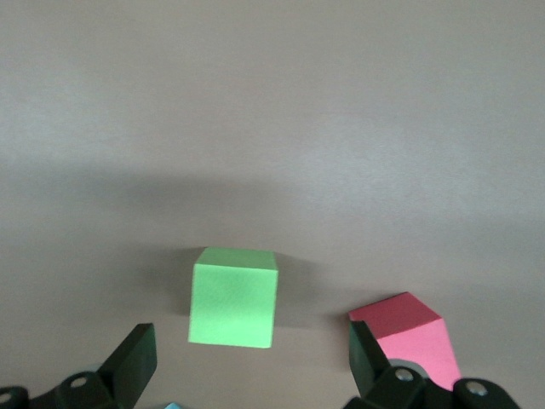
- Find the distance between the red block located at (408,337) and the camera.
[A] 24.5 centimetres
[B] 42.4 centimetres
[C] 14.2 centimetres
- A
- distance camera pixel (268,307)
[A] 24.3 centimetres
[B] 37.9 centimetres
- A
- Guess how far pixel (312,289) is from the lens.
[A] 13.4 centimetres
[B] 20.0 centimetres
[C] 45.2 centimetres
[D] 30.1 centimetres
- D
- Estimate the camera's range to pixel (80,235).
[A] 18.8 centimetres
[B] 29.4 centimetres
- B
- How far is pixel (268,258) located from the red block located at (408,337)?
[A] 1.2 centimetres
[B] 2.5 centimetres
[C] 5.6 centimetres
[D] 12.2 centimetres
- D
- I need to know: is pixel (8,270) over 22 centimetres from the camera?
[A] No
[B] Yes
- B
